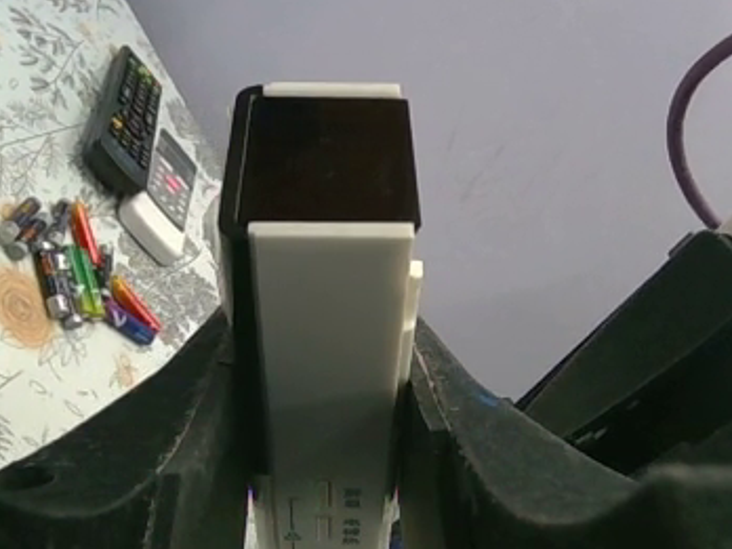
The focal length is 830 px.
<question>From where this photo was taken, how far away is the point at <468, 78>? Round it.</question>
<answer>Maybe 76 cm.</answer>
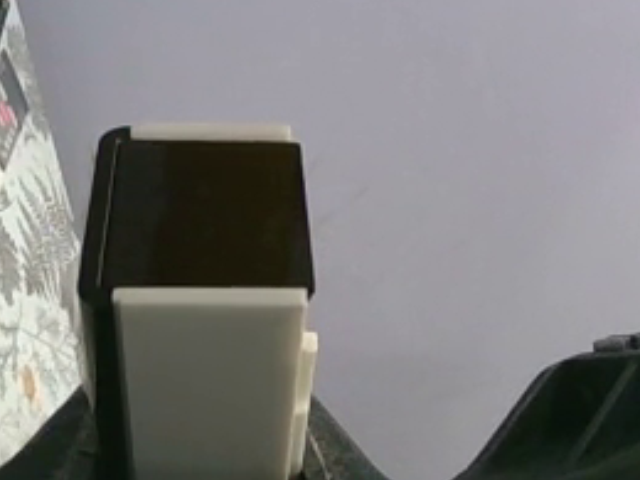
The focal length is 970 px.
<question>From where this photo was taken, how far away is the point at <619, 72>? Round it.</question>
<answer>Maybe 79 cm.</answer>
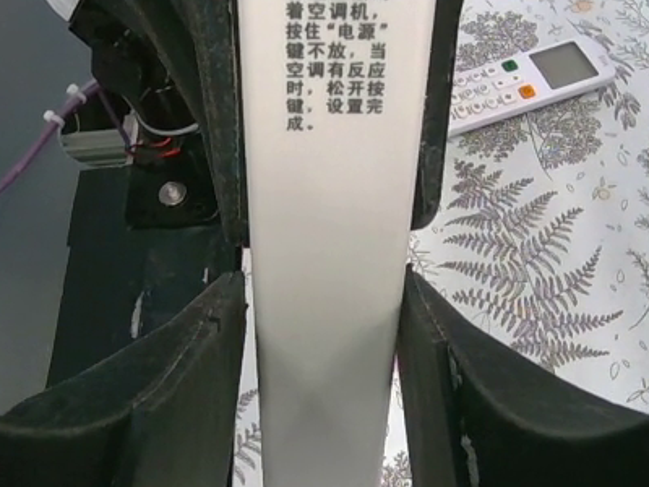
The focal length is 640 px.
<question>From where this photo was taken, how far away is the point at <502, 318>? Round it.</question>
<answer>Maybe 39 cm.</answer>
